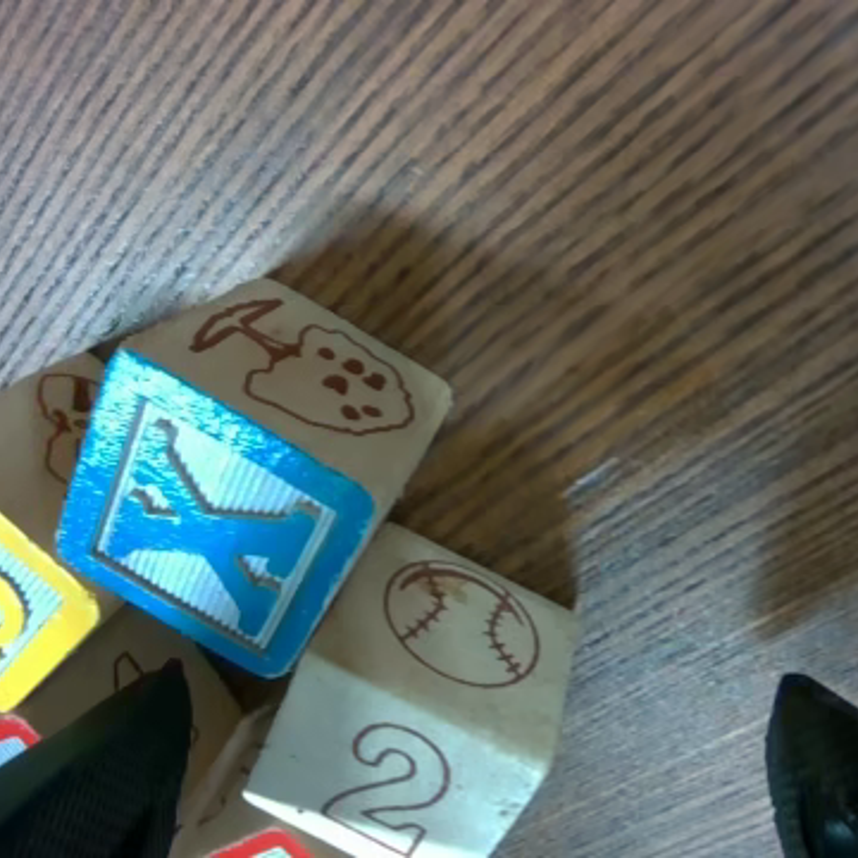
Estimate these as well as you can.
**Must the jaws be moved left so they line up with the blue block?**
Yes.

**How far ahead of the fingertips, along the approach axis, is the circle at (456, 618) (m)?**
Around 0.006 meters forward.

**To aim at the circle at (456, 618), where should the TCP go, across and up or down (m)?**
0.003 meters to the left and 0.010 meters up, then it's aligned.

